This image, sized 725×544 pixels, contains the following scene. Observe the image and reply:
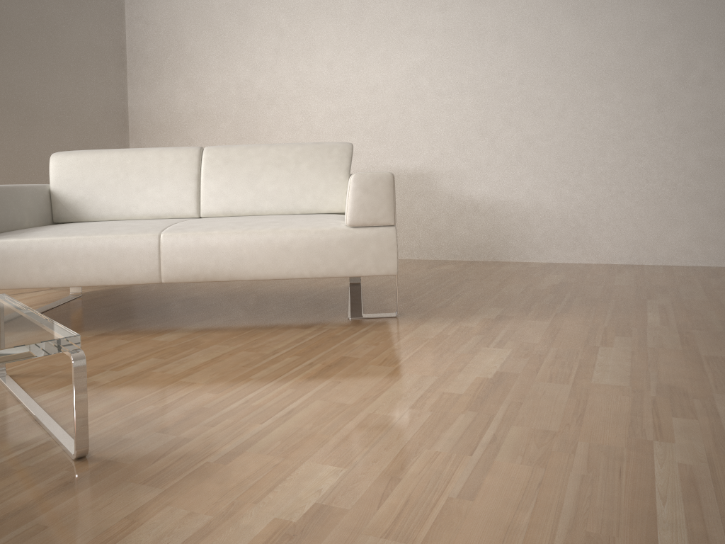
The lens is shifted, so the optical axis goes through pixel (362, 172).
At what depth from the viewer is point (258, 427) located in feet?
4.61

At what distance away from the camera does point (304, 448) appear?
4.23 ft

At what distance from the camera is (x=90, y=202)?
291 centimetres

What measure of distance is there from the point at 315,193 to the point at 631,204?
1.91 m

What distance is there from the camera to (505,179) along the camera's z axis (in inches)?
154

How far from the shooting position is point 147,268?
2.30 m

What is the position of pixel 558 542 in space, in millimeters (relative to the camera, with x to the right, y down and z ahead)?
(294, 555, 931)

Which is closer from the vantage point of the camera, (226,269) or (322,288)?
(226,269)

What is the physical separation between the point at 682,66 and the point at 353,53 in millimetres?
2059

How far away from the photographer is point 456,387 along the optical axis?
1623mm

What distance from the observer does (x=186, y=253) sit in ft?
7.56

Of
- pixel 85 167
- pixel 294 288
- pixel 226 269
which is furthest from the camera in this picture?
pixel 294 288

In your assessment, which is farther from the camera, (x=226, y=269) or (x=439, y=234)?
(x=439, y=234)

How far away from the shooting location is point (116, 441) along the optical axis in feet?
4.44

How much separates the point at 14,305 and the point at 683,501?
5.23 ft

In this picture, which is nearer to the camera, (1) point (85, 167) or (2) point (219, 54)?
(1) point (85, 167)

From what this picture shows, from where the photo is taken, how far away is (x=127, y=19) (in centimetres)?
518

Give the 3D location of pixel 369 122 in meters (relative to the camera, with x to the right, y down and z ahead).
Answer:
(0.05, -0.34, 4.28)

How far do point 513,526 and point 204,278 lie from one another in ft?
5.17

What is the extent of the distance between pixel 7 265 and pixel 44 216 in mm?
586

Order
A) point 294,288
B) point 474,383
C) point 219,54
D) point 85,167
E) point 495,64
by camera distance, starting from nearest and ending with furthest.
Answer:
point 474,383 < point 85,167 < point 294,288 < point 495,64 < point 219,54

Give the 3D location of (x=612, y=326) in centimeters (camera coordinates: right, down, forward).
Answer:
(89, 55, 221)

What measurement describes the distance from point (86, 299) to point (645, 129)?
3.17 meters
